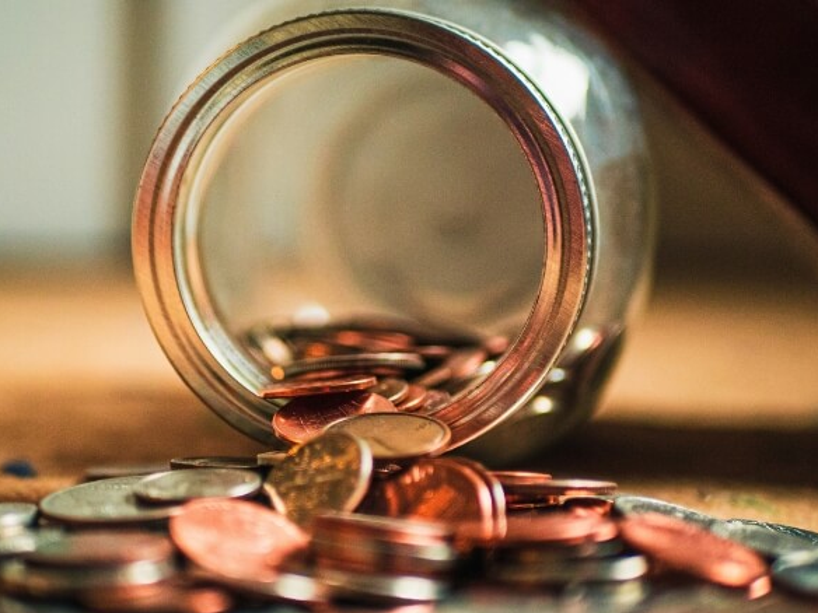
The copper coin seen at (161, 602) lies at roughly 199 mm from the camera.
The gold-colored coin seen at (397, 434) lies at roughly 233 mm from the camera.
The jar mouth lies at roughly 250 mm from the camera.
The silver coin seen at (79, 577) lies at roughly 200 mm from the camera.
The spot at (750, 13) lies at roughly 274 mm from the camera.
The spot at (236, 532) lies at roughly 214 mm from the camera.
